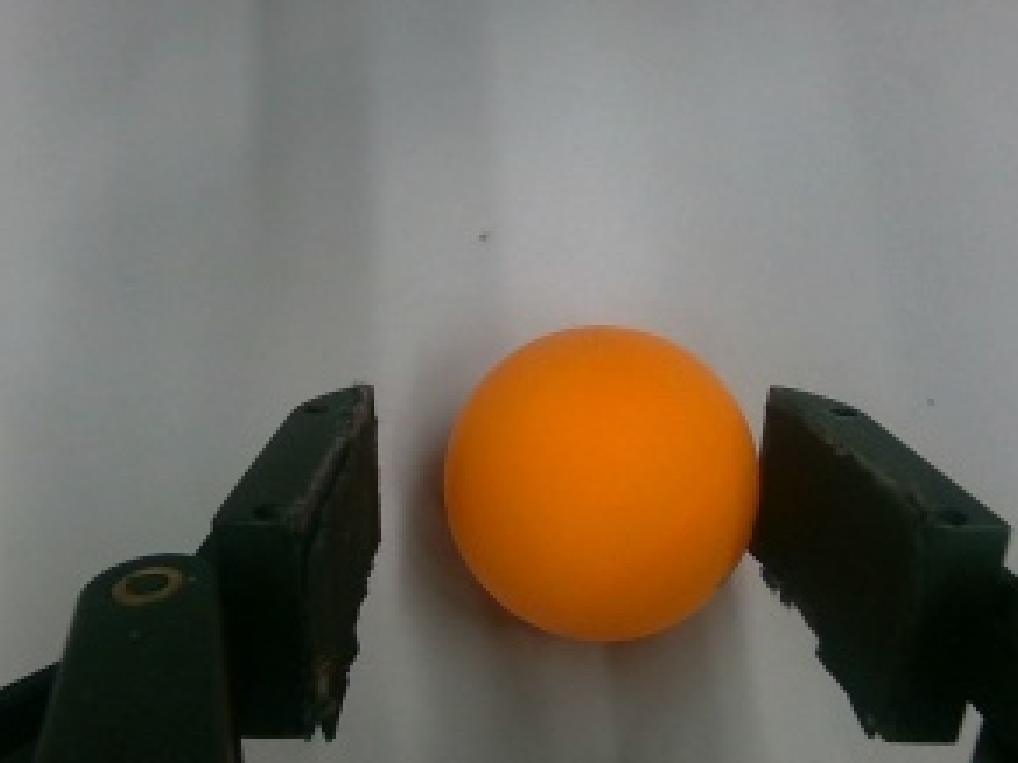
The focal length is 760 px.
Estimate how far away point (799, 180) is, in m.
0.131
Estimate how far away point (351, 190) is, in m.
0.130
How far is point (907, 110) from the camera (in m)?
0.134
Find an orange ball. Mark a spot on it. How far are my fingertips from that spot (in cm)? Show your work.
Where the fingertips would meet: pixel (572, 438), depth ≈ 11.2 cm
Orange ball: pixel (603, 484), depth ≈ 8.7 cm
Ahead = object depth - fingertip depth = 8.7 - 11.2 = -2.5 cm
Right of the fingertips ≈ 0.1 cm
Down from the fingertips ≈ 0.4 cm
Distance = √(ahead² + right² + down²) = √((-2.5)² + 0.1² + 0.4²) = 2.5 cm
